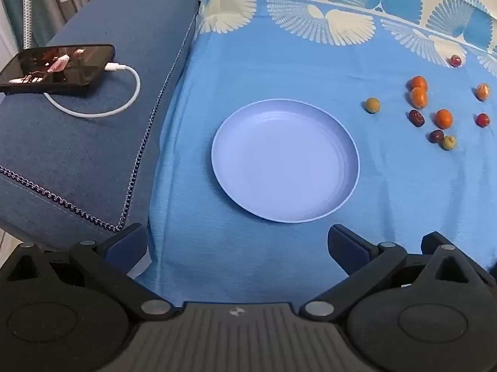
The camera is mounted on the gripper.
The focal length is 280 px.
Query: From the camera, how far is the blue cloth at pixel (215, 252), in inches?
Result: approx. 12.3 in
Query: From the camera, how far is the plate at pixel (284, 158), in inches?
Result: approx. 15.1 in
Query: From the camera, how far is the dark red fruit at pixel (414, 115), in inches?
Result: approx. 16.4 in
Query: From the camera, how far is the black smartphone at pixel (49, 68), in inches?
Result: approx. 10.0 in
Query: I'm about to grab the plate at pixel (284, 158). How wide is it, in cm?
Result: approx. 20.1 cm
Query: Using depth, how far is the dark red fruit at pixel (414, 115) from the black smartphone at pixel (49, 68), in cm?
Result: approx. 55.3 cm
